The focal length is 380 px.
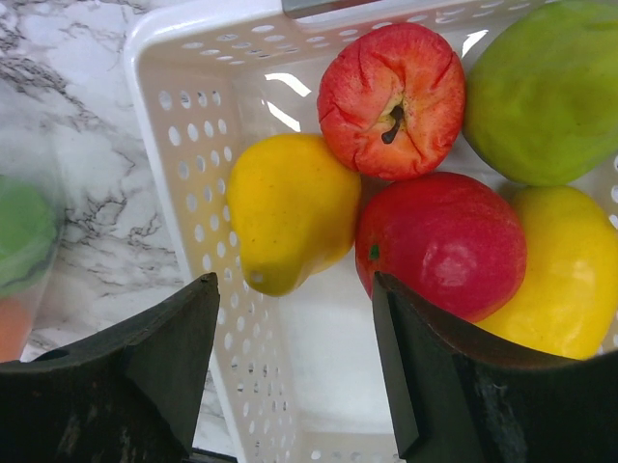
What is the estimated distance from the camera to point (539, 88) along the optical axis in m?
0.132

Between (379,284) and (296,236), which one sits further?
(296,236)

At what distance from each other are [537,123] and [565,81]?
17mm

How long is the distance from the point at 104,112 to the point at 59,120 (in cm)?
3.6

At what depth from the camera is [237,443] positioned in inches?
8.05

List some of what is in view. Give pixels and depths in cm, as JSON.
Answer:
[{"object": "yellow fruit", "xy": [290, 211], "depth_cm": 16.3}, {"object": "red apple", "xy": [391, 101], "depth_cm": 15.2}, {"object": "green fruit", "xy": [541, 93], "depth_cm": 13.1}]

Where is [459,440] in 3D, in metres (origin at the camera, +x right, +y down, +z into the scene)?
(0.027, 0.037, 0.068)

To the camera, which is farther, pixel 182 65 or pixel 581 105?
pixel 182 65

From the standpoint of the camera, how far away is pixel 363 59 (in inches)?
5.79

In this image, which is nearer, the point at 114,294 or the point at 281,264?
the point at 281,264

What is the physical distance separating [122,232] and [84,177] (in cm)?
4.5

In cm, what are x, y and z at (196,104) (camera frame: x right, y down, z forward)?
(-5.6, -6.3, 18.2)

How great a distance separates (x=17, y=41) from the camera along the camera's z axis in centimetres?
23.4

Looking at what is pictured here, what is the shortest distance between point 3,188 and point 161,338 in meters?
0.222

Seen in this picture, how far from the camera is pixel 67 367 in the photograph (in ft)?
0.201

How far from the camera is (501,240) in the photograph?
0.520 feet

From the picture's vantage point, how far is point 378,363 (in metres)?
0.266

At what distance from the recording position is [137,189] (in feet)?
0.839
